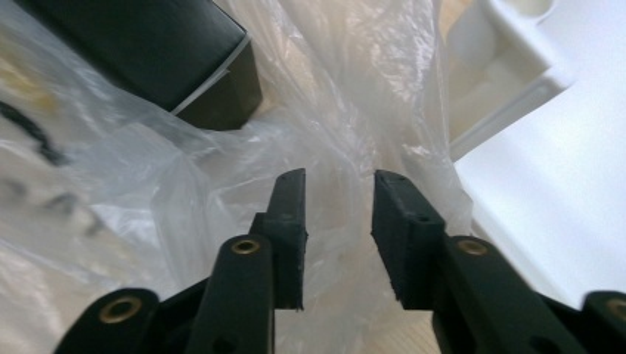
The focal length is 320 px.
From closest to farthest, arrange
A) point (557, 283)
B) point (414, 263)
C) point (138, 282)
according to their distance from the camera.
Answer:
1. point (414, 263)
2. point (138, 282)
3. point (557, 283)

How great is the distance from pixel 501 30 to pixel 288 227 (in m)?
0.076

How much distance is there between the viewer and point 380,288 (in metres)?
0.137

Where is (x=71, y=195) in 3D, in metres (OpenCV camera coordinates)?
(-0.105, 0.008, 0.139)

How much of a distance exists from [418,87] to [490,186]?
0.060 meters

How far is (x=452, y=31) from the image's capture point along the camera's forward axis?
0.103 metres

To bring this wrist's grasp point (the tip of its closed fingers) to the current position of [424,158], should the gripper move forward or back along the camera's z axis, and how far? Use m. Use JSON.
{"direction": "forward", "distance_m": 0.032}

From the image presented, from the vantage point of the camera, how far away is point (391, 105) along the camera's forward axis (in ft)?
0.494

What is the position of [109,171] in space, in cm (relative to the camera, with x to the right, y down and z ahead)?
(-8.9, -0.2, 14.1)

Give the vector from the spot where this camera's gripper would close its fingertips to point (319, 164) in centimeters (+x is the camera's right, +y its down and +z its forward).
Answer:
(-0.6, -1.2, 3.1)

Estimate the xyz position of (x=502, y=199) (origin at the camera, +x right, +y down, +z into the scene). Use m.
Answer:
(0.093, 0.011, 0.156)

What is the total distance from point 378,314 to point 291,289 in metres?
0.088

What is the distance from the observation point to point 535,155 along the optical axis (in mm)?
160

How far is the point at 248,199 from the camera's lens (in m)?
0.144

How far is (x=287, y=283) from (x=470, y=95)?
10.0 cm

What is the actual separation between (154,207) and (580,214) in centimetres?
20.3

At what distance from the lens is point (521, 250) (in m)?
0.152

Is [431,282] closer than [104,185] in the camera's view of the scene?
Yes

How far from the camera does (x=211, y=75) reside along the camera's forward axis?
0.111 metres

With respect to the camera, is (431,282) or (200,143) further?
(200,143)

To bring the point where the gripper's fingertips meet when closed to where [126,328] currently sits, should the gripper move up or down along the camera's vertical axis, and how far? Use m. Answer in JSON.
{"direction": "down", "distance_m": 0.018}

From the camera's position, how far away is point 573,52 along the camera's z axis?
6.75 inches

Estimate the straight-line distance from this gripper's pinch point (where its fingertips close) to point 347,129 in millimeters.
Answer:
47

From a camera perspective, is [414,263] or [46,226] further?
[46,226]

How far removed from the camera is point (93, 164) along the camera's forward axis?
0.462ft

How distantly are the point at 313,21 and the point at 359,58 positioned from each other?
1.20 inches

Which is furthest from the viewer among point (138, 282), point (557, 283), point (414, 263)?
point (557, 283)
